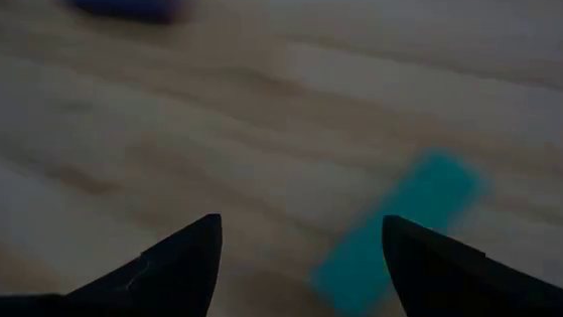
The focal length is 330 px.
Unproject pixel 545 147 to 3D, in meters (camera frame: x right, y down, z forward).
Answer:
(0.109, -0.004, 0.137)

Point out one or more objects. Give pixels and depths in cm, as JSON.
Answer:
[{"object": "cyan block", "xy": [373, 246], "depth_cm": 13.2}, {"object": "table", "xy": [249, 117], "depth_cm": 16.7}]

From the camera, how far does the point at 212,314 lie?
14.8cm

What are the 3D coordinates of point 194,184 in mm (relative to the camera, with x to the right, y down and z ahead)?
(-44, 13, 165)

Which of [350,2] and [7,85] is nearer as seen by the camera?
[350,2]

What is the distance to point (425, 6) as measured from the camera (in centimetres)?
16.2

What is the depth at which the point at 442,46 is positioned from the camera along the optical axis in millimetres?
156

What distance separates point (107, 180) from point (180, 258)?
5.07 inches

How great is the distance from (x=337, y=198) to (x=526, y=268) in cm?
7.7

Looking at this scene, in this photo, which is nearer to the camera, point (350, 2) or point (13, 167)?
point (350, 2)

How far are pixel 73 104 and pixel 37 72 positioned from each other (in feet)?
0.127

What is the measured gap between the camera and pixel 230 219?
0.157 meters

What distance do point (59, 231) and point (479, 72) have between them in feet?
0.745

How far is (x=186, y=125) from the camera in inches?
6.83

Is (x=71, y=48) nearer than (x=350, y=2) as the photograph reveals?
No

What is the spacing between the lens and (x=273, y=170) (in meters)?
0.158

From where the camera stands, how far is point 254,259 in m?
0.150

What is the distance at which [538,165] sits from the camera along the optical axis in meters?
0.136
